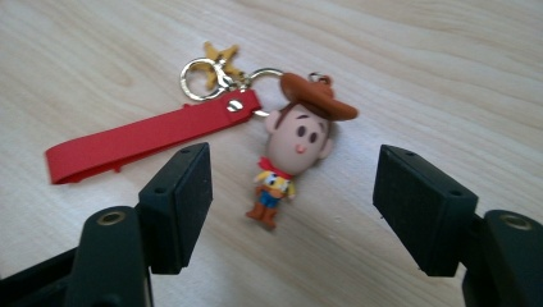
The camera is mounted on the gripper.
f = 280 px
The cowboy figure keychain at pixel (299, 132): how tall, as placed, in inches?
approximately 1.1 inches
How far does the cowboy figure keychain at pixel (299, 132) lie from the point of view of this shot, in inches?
approximately 5.0 inches
